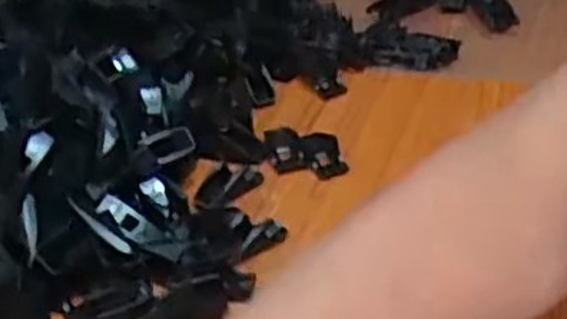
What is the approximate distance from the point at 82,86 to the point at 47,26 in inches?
2.07

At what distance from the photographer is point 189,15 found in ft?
2.12

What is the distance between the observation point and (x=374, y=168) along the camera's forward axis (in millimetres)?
508

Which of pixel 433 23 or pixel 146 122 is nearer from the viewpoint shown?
pixel 146 122

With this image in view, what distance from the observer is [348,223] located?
12.56 inches

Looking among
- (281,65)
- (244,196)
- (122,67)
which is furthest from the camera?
(281,65)

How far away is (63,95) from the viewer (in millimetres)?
504

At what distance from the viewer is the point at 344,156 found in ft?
1.69

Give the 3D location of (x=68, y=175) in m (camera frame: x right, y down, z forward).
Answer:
(-0.116, 0.009, 0.480)

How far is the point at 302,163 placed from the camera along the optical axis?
515 mm

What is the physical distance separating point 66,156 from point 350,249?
0.23 metres

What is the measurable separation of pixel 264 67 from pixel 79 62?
13.2 centimetres

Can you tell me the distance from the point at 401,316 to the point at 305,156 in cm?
22.5

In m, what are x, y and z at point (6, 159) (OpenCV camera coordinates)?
(-0.142, 0.000, 0.456)

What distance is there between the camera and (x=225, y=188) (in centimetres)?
50.2

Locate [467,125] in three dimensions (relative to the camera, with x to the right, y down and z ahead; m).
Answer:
(0.118, -0.022, 0.559)

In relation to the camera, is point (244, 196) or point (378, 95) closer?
point (244, 196)

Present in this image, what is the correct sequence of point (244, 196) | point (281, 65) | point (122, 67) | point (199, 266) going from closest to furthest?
point (199, 266)
point (244, 196)
point (122, 67)
point (281, 65)

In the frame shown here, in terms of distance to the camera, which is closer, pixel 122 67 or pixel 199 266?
pixel 199 266

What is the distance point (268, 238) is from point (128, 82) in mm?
149

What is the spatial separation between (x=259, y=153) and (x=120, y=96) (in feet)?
0.29

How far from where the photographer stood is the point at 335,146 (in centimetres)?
52.4

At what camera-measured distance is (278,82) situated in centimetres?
59.0
